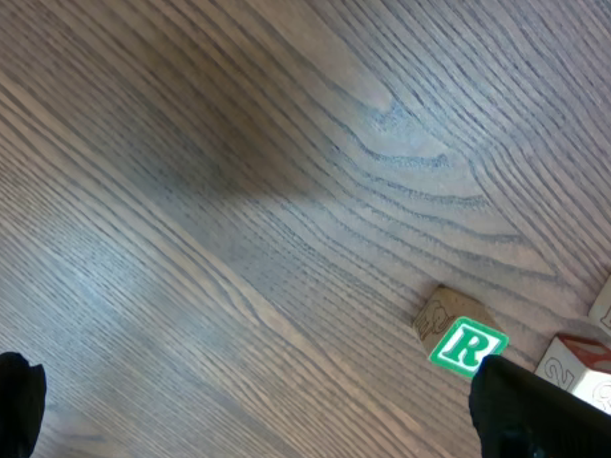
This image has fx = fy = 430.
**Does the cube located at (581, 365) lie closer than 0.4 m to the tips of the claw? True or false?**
true

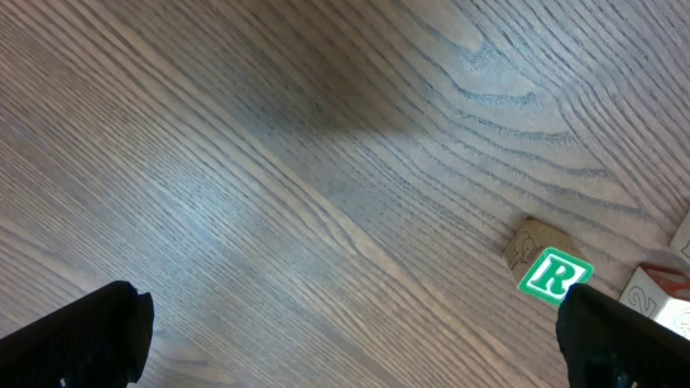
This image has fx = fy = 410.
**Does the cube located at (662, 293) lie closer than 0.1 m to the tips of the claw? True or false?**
false

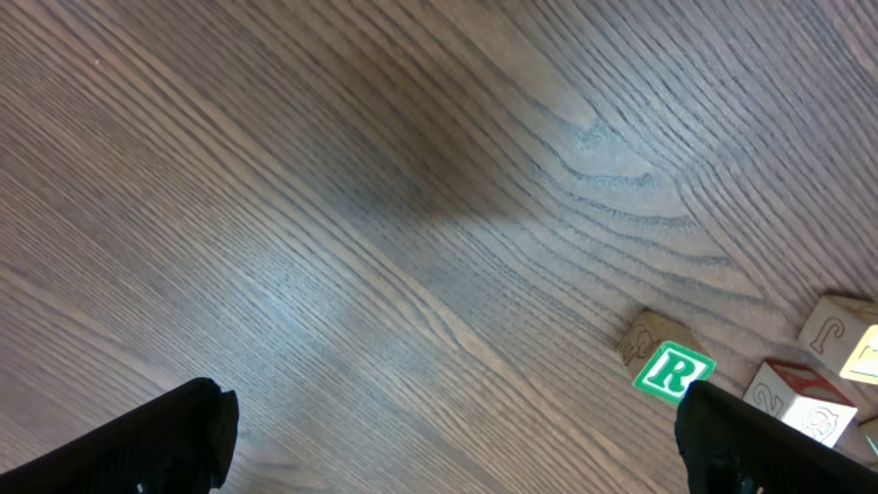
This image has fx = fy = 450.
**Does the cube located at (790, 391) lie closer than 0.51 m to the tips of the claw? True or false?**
true

